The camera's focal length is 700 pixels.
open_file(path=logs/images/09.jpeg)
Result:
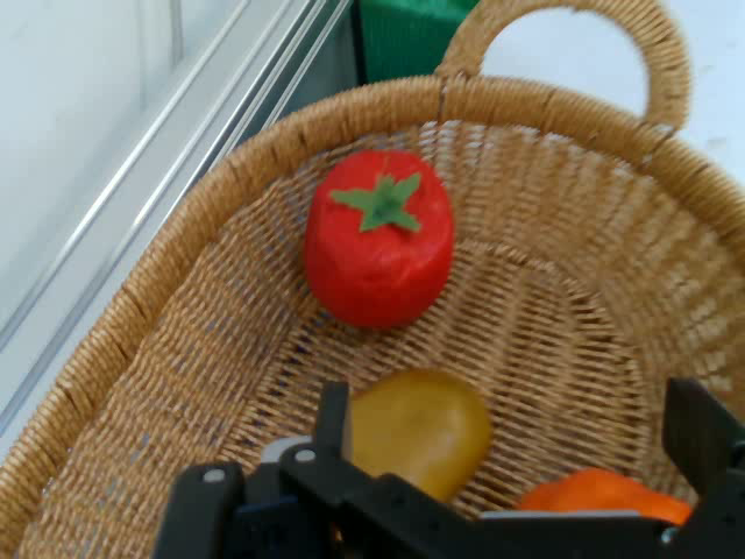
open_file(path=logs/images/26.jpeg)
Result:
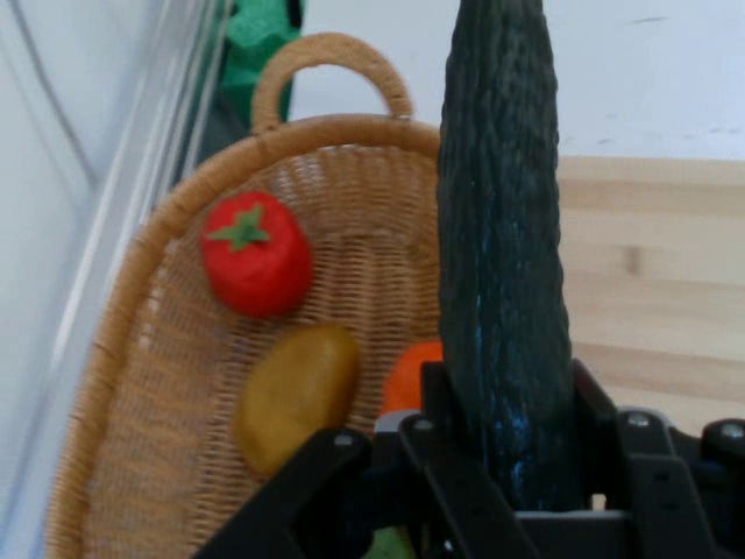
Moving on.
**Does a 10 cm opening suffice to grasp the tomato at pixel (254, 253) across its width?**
yes

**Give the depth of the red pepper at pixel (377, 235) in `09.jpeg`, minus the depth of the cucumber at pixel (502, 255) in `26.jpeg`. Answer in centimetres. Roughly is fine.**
13 cm

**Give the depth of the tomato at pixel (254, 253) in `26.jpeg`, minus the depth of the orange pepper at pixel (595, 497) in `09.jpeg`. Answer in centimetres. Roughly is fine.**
19 cm

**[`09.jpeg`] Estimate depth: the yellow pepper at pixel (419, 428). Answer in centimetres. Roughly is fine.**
25 cm

